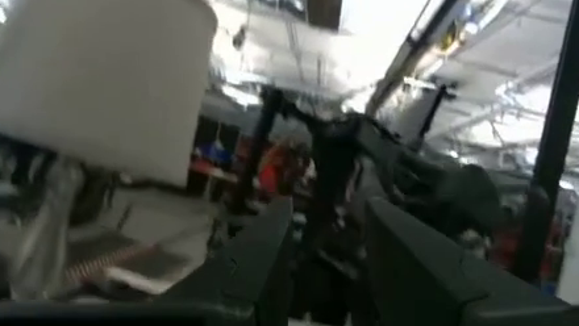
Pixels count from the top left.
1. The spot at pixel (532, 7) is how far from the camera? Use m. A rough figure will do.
3.5 m.
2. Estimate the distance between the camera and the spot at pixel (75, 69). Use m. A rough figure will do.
0.4 m.
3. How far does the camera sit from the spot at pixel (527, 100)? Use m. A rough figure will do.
4.6 m.
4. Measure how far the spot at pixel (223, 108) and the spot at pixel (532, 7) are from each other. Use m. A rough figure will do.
3.4 m.
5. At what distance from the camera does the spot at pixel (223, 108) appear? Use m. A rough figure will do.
5.2 m.
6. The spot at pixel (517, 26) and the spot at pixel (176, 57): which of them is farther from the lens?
The spot at pixel (517, 26).
